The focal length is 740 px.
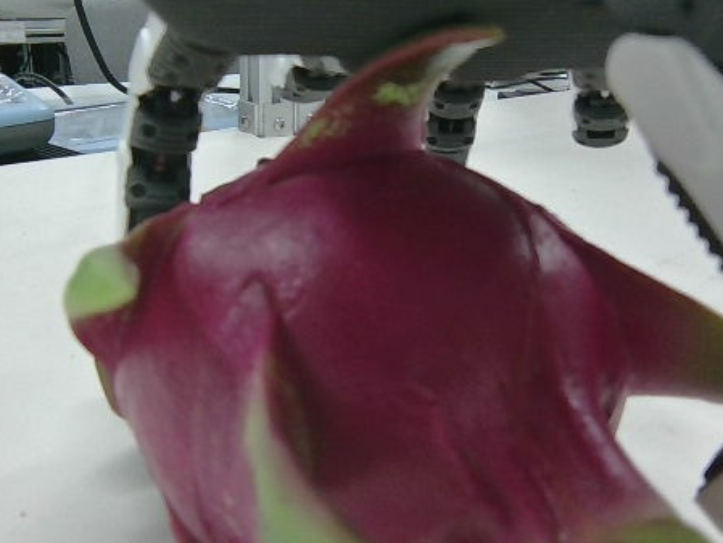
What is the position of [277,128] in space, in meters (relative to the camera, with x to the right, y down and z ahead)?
(-0.063, -0.109, 0.563)

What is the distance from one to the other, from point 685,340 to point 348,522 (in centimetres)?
5.6

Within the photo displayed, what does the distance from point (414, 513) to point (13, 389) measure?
19.6 centimetres

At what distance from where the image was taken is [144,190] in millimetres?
179

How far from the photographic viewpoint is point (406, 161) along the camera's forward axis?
110mm

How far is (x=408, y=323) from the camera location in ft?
0.323

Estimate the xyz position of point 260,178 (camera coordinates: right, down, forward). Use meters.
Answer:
(-0.016, -0.014, 0.115)

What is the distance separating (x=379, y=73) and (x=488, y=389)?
4.4cm

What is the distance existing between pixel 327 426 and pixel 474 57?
0.171 feet

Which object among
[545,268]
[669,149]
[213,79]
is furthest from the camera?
[213,79]

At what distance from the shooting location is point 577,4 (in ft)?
0.276

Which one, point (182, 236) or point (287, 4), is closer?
point (287, 4)

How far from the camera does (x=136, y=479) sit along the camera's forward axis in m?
0.211

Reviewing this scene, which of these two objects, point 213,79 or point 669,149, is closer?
point 669,149

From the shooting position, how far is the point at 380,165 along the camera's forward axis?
0.358 feet

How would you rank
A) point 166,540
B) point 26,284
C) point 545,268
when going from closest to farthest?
1. point 545,268
2. point 166,540
3. point 26,284

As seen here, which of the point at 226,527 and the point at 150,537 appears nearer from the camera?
the point at 226,527

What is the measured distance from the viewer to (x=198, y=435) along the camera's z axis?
0.369ft

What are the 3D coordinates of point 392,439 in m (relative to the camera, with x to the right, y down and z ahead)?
(0.004, 0.021, 0.095)

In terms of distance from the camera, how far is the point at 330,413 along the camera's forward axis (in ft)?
0.319

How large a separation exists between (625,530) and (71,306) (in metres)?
0.096

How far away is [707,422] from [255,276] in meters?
0.200

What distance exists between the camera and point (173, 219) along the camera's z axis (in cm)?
12.0
